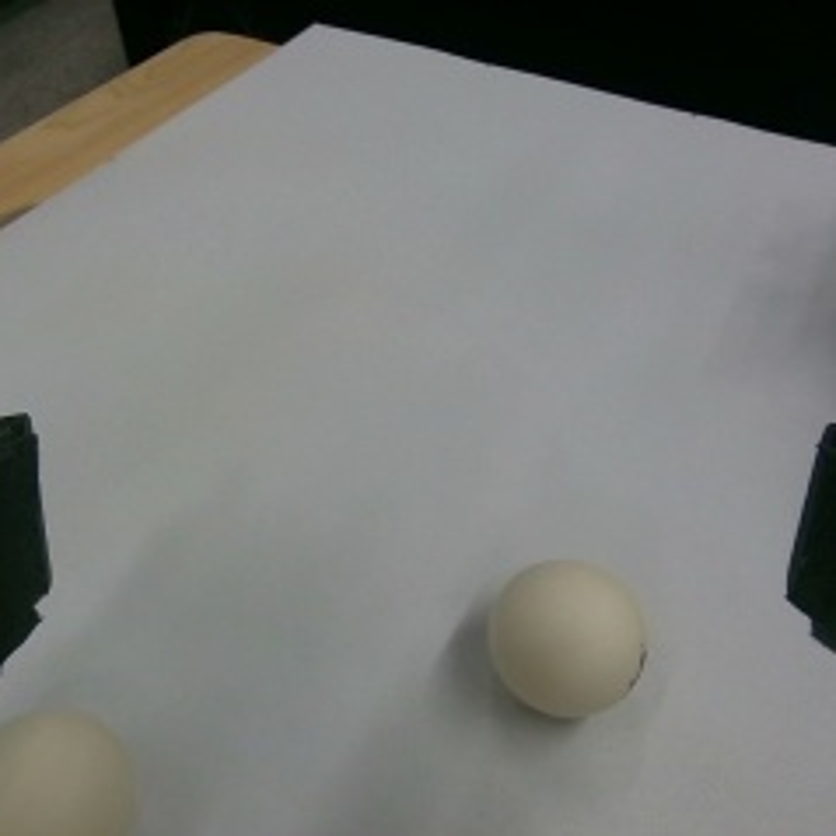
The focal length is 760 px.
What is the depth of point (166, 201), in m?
0.367
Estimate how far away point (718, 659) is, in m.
0.214
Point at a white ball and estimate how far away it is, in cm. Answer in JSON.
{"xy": [564, 617], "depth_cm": 18.3}
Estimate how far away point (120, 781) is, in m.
0.168
